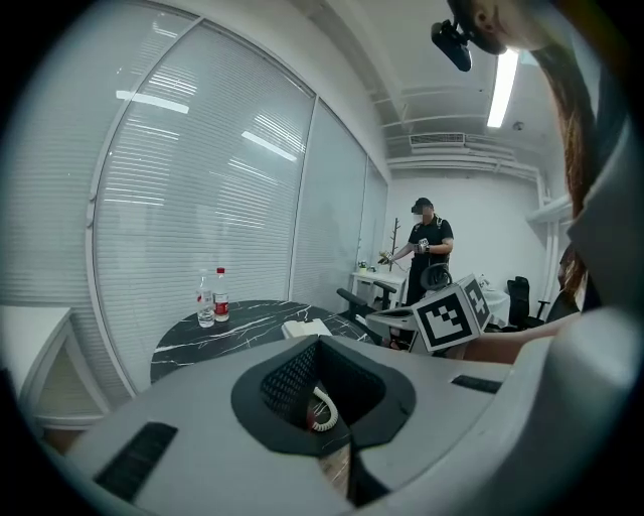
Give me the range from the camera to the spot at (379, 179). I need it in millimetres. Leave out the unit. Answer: 2228
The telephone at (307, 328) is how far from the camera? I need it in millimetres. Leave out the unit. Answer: 512
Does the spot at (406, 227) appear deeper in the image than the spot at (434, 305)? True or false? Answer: true
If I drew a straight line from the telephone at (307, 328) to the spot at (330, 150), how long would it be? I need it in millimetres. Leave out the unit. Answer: 1404
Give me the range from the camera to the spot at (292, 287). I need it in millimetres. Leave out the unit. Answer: 1089
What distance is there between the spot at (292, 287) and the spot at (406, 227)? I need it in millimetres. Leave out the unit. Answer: 2445
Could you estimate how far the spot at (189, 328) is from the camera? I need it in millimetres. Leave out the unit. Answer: 439
